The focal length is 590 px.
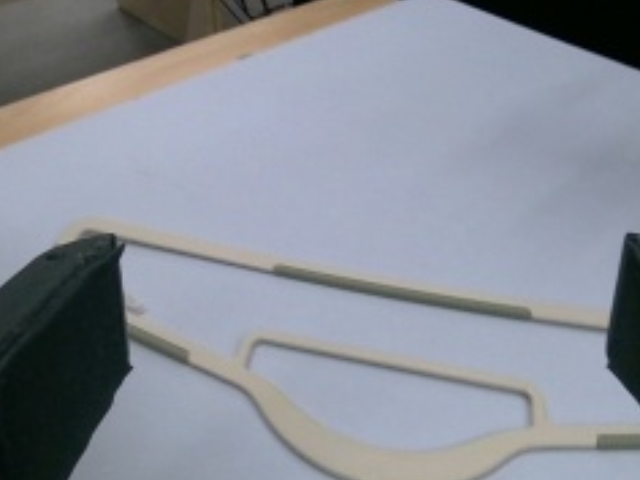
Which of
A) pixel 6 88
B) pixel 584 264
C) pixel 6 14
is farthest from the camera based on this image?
pixel 6 14

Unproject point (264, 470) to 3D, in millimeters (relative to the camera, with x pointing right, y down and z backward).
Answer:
(-25, 102, -261)

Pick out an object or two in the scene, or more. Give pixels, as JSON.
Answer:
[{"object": "hanger", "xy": [370, 465]}]

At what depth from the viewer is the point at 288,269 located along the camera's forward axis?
0.347 meters

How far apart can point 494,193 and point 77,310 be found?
37.5 cm

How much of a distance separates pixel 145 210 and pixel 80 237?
0.149 ft

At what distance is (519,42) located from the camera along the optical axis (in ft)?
1.974

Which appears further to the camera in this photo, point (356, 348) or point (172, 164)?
point (172, 164)

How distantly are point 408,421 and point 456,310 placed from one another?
79mm

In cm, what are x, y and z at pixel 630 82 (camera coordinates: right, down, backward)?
(28.9, -14.7, -54.9)

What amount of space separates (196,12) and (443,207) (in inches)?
61.09

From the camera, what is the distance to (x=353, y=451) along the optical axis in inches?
10.54

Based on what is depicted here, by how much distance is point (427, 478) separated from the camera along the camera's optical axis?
261mm

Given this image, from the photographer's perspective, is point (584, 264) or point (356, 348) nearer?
point (356, 348)

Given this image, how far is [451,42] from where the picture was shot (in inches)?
23.40

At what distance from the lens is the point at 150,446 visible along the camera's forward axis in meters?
0.266

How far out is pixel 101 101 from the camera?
0.510 m

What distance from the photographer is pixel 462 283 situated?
351 mm
